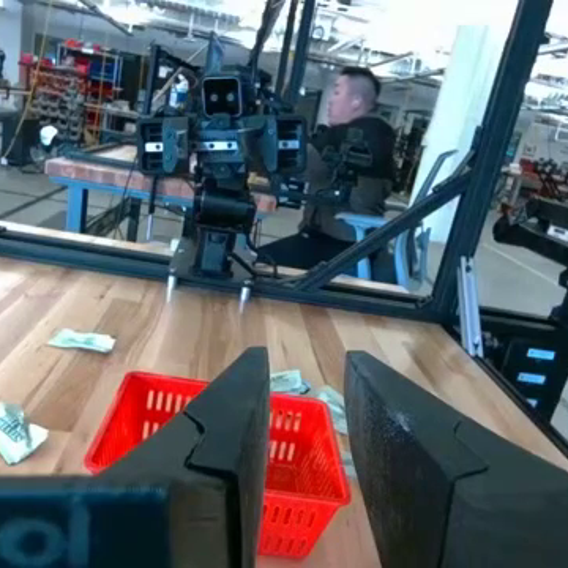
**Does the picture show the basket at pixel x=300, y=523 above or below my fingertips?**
below

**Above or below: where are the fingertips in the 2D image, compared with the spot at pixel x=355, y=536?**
above

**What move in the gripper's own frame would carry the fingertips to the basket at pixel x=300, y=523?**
right by 0.9 centimeters / down by 17.7 centimeters / forward by 13.9 centimeters

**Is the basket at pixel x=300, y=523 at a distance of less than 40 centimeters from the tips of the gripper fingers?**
yes

